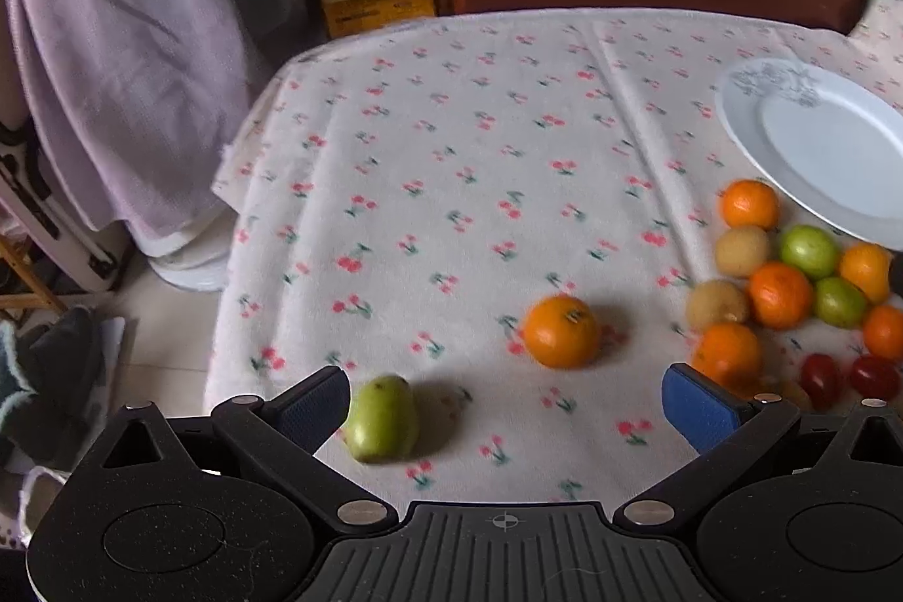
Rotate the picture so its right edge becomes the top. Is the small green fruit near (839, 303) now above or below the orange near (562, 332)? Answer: Above.
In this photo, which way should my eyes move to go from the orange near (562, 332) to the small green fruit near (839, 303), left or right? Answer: Right.
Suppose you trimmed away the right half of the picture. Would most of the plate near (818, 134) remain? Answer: No.
